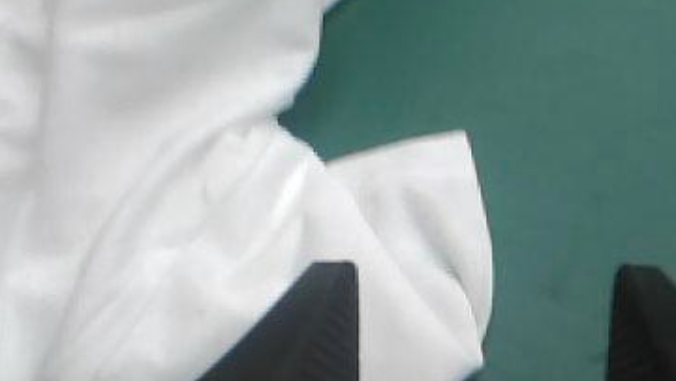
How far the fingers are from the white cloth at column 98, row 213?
About 17.2 centimeters
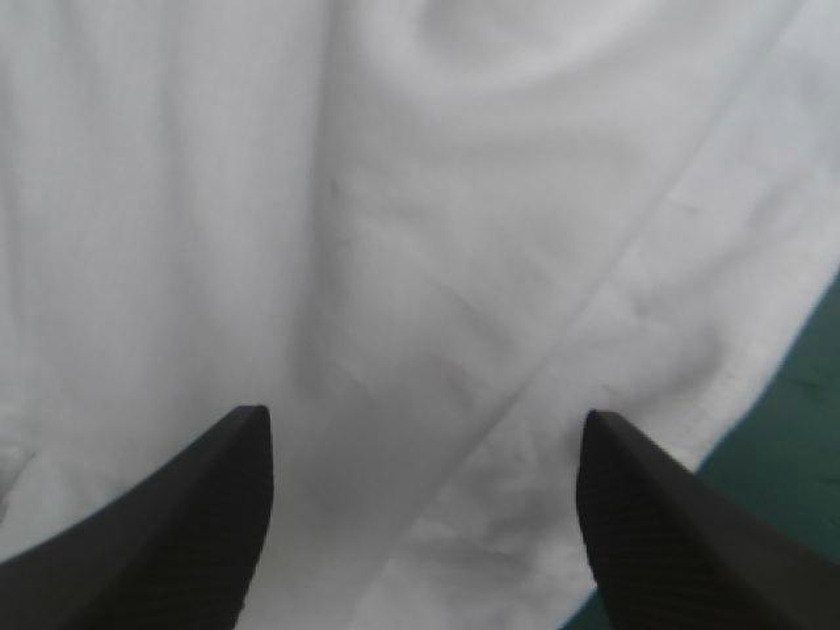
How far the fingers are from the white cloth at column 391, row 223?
About 4.9 centimeters
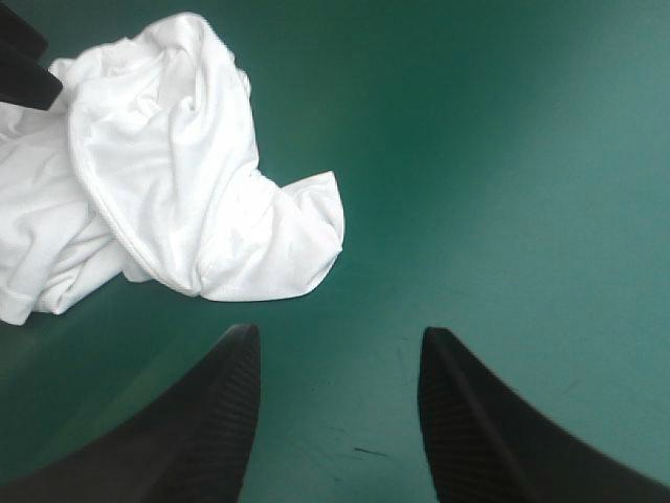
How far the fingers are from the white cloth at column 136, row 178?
About 32.4 centimeters
